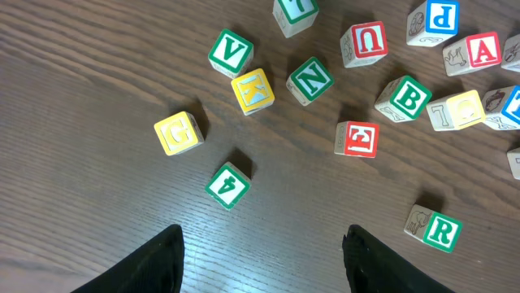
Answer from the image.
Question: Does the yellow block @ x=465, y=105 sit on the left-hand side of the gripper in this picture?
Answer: no

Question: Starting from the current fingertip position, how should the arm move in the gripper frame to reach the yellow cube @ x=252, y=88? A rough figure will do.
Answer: The move is 0.01 meters to the left, 0.02 meters up and 0.16 meters forward.

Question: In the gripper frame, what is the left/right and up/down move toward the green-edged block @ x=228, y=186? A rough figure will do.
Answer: The alignment correction needed for the green-edged block @ x=228, y=186 in the gripper frame is 0.03 meters to the left and 0.06 meters down.

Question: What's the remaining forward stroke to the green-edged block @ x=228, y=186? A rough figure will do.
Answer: Something like 0.12 meters.

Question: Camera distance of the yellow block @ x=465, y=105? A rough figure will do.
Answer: Roughly 0.23 meters.

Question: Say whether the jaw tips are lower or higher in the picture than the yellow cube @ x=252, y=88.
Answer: The jaw tips are lower in the picture.

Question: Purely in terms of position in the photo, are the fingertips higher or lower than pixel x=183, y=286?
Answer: The fingertips are higher in the photo.

